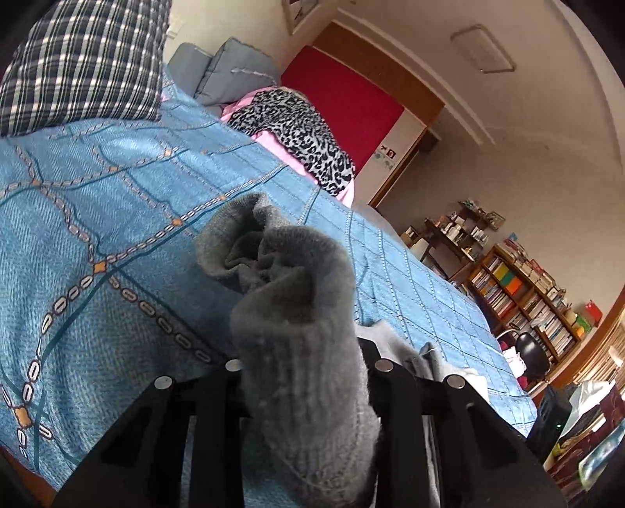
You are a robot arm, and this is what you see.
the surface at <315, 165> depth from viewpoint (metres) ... 1.05
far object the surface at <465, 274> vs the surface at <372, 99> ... surface at <372, 99>
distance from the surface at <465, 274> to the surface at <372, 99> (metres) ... 2.81
